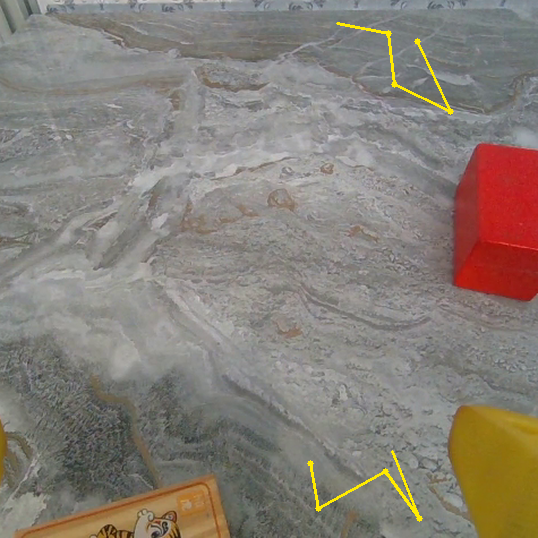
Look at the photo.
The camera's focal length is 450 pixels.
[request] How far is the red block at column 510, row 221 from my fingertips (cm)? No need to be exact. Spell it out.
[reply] Fourteen centimetres.
